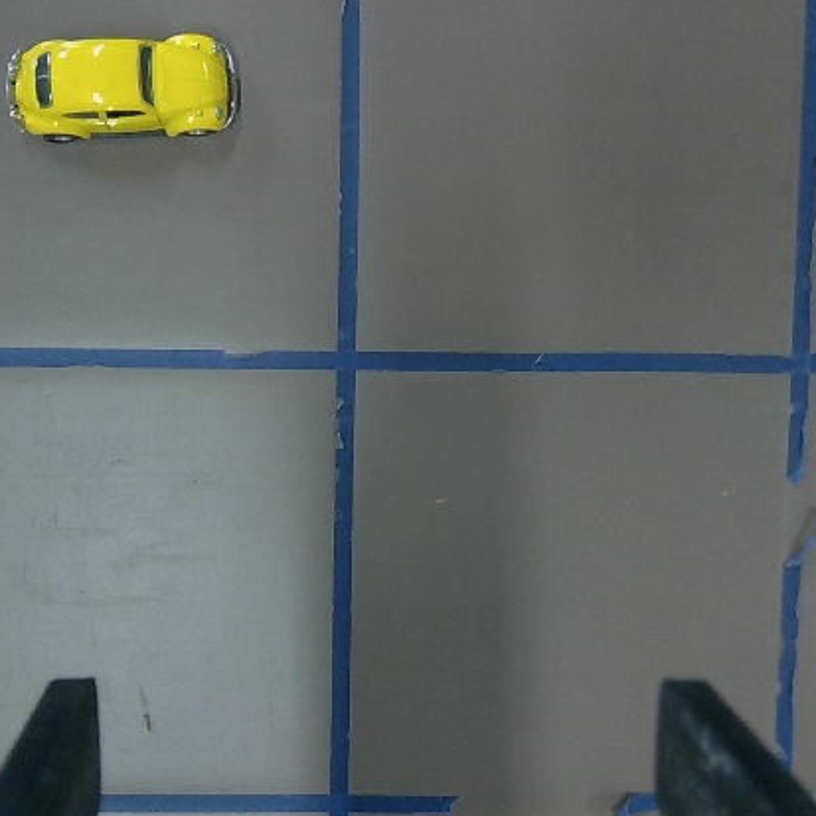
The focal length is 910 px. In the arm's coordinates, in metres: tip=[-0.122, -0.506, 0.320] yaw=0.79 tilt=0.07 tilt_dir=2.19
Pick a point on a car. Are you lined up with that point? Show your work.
Car: at (72, 87)
Where the gripper would land: (317, 456)
Gap right in the picture ≈ -0.118 m
Gap up in the picture ≈ 0.184 m
Picture right, in the arm's axes = (cos(yaw), sin(yaw)) = (cos(0.79), sin(0.79)) = (0.704, 0.710)
Picture up, in the arm's axes = (-sin(yaw), cos(yaw)) = (-0.710, 0.704)
Move = gap right × picture right + gap up × picture up = -0.118 × (0.704, 0.710) + 0.184 × (-0.710, 0.704) = (-0.214, 0.046) m
Goal = tip + move = (-0.122, -0.506) + (-0.214, 0.046) = (-0.336, -0.460) m
Distance to move = √((-0.214)² + 0.046²) = 0.219 m
Lined up (within 0.02 m)? 0.219 ≥ 0.02, so no
